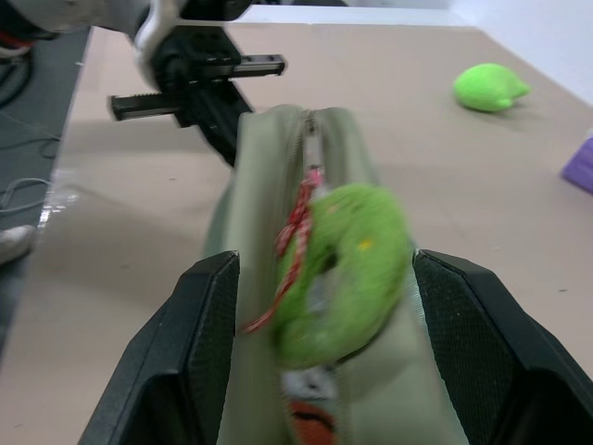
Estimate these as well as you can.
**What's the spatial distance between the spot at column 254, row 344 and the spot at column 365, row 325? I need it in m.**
about 0.03 metres

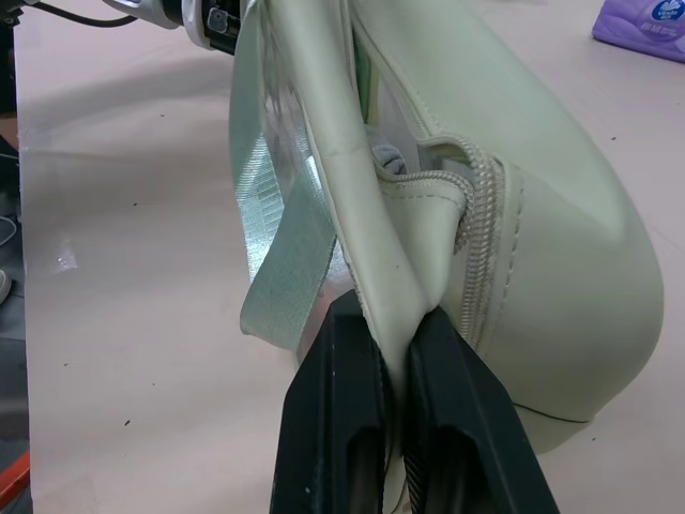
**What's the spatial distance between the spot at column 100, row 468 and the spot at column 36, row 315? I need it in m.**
about 0.10 metres

